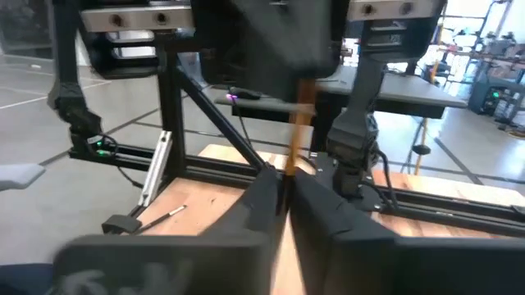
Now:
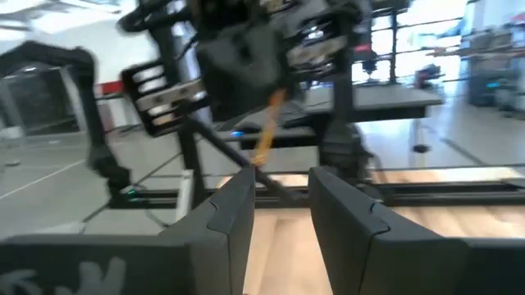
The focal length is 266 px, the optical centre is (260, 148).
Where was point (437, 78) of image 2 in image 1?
[445, 76]
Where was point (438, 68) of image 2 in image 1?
[449, 67]
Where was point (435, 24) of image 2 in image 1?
[457, 19]
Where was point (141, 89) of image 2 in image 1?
moved
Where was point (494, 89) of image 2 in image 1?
[497, 99]
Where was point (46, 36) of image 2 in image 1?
out of view
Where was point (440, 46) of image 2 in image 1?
[455, 43]
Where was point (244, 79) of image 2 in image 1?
moved
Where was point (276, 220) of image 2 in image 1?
hidden
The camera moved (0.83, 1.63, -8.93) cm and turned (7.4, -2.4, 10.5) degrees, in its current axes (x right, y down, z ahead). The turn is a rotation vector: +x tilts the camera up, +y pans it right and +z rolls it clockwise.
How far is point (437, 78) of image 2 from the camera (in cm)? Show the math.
Same point in image 1: (445, 76)
Lens distortion: small
With the camera's turn undone = (445, 76) rotated by (-7.4, 2.4, -10.5) degrees = (442, 77)
Shift in x = 442 - 437 = 5 px, too small to triangulate
Estimated depth ~ 463.1 cm
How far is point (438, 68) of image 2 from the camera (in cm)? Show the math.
Same point in image 1: (449, 67)
Lens distortion: small
With the camera's turn undone = (449, 67) rotated by (-7.4, 2.4, -10.5) degrees = (444, 68)
Shift in x = 444 - 438 = 6 px, too small to triangulate
Estimated depth ~ 457.8 cm
